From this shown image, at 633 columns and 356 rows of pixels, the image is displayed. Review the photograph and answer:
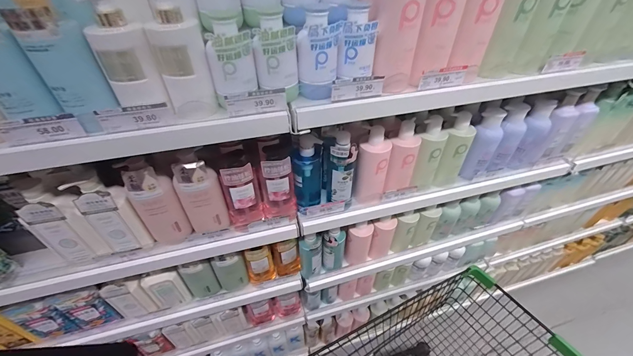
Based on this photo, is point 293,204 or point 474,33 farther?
point 293,204

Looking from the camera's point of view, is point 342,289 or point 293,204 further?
point 342,289

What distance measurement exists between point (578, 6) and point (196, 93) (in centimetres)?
74.4

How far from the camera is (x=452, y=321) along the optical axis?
105.2 centimetres

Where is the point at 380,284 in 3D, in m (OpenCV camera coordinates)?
(0.269, 0.449, 1.158)

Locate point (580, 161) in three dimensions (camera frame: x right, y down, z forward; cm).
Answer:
(85.2, -5.3, 88.7)

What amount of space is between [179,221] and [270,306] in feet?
2.094

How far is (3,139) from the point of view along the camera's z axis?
1.248 ft

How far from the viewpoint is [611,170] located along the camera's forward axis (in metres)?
1.035

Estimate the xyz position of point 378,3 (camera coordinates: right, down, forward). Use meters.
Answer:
(0.107, -0.302, 0.475)

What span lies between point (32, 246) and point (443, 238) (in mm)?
1171

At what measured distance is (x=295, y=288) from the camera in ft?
2.973

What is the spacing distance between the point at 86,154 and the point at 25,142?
0.242ft

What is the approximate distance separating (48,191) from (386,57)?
660 millimetres

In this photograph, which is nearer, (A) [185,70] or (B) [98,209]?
(A) [185,70]

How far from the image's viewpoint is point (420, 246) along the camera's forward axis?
3.232ft

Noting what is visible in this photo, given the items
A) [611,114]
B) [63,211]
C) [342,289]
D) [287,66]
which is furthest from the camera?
[342,289]

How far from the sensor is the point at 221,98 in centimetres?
44.4

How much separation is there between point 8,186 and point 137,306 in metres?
0.420

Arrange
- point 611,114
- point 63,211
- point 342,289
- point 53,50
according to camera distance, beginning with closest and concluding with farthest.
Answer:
1. point 53,50
2. point 63,211
3. point 611,114
4. point 342,289

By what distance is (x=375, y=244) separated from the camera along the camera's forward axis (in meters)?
0.904

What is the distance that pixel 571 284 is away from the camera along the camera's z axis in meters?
2.001

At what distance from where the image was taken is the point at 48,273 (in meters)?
0.581
